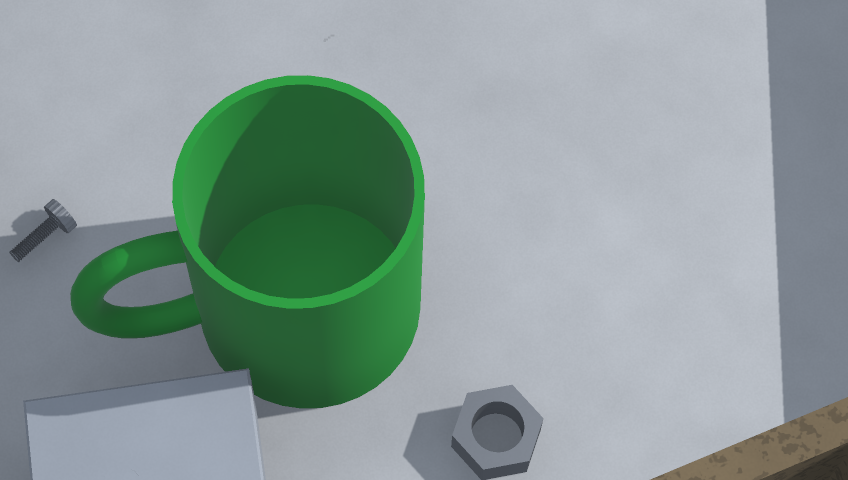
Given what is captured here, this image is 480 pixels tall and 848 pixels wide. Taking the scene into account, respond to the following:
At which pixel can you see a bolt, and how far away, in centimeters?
(45,229), 72.0 centimeters

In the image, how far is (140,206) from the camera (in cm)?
73.1

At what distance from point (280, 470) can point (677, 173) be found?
16.8 cm

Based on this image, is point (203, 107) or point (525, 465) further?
point (203, 107)

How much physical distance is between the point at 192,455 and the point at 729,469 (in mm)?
174

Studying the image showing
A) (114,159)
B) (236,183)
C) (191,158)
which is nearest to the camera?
(191,158)

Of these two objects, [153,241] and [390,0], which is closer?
[153,241]

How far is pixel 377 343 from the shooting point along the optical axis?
2.196ft

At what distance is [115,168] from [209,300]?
0.108 m

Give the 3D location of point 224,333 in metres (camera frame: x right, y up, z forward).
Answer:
(-0.061, -0.028, 0.664)

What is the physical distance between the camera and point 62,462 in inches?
26.05

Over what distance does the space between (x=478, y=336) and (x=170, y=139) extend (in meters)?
0.125

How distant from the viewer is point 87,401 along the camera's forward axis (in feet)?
2.194

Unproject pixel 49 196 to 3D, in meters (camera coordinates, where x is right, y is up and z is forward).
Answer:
(-0.126, 0.015, 0.732)

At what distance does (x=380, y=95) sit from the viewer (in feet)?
2.452

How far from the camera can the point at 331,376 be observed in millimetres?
678

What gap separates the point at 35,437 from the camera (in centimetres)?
66.4

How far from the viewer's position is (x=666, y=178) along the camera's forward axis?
73.8 cm
